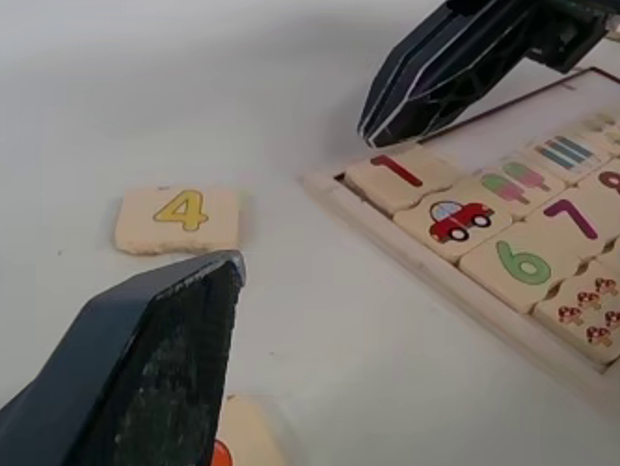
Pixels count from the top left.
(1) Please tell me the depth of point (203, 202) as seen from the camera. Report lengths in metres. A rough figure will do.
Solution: 0.24 m
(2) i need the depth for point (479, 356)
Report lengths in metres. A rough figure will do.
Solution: 0.20 m
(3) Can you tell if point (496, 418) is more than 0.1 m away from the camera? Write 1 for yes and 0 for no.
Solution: 1
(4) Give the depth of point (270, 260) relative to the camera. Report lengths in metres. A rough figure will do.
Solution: 0.22 m
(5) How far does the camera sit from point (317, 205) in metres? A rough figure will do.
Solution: 0.25 m
